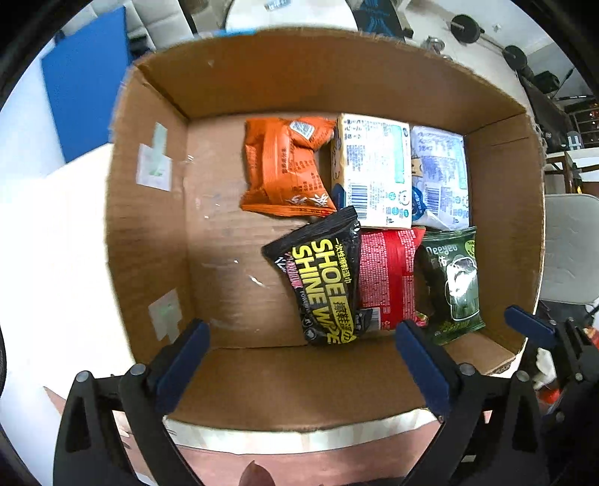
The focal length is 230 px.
How far is the black shoe shine wipes pack at (322, 284) from me, looking through this camera? 16.8 centimeters.
How far away does point (287, 154) sit from the point where this was shot? 15.5 centimeters.
From this vantage point, how far off is point (339, 389)? 13.9 centimeters.
please estimate depth for point (158, 234) 15.1 centimeters.
